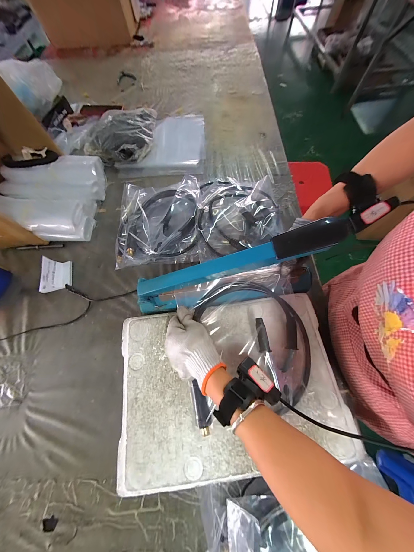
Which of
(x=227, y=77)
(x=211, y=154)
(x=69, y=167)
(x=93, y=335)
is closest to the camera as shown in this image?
(x=93, y=335)

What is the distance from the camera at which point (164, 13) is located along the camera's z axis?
3.690ft

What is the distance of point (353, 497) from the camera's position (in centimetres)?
15.4

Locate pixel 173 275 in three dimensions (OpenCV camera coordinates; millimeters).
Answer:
(-63, -2, 334)

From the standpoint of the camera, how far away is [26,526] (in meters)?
0.32

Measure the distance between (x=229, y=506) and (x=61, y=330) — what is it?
0.48 m

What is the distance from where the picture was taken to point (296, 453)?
186mm

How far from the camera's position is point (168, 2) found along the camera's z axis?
1207 millimetres

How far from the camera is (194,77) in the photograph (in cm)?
85.7

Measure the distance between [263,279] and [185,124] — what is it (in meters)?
0.73

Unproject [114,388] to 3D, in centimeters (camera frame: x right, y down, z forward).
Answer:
(-20.1, 24.5, 39.1)

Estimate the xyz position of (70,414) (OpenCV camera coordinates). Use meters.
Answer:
(-0.288, 0.292, 0.377)

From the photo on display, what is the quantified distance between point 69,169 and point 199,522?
875 millimetres

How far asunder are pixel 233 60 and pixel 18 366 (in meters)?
1.50

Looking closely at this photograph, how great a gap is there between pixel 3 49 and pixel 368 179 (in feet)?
9.24

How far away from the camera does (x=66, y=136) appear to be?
69.8 centimetres

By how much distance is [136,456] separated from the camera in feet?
0.98

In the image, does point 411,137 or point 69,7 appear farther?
point 69,7

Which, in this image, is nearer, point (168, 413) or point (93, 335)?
point (168, 413)

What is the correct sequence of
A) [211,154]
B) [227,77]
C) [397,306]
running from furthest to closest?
[227,77] → [211,154] → [397,306]

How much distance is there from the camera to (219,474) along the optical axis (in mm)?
289

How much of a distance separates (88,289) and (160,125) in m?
0.67

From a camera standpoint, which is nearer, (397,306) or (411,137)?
(397,306)
